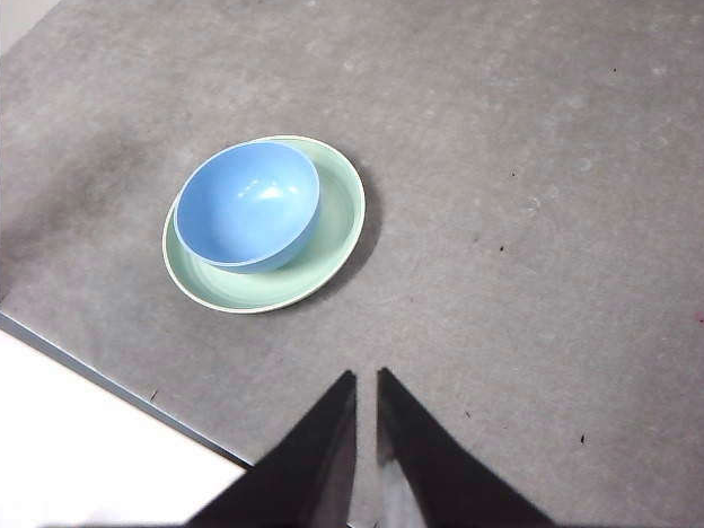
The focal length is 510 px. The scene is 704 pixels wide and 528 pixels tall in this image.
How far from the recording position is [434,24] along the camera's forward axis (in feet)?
1.980

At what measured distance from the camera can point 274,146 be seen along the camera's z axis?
48.1cm

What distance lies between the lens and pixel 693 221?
424 millimetres

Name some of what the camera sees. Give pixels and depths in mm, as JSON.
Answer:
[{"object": "plate", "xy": [339, 211], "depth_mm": 494}, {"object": "bowl", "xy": [247, 204], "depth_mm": 511}]

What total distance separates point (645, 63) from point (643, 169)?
0.136 metres

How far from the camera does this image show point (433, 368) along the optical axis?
16.15 inches

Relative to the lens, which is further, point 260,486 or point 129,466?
point 129,466

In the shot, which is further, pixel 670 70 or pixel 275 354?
pixel 670 70

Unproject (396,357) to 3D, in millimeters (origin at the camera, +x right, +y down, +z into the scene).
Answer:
(37, 77, 420)

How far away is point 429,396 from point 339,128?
306 mm

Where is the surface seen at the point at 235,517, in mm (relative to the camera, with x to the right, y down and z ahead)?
(-15, 34, 68)

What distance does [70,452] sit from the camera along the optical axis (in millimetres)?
441

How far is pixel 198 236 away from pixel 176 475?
20.6cm

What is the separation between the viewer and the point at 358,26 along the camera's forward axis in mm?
629

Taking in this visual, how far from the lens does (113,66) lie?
0.689 m

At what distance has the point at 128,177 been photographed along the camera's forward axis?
58.3 centimetres

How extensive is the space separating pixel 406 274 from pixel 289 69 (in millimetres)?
319
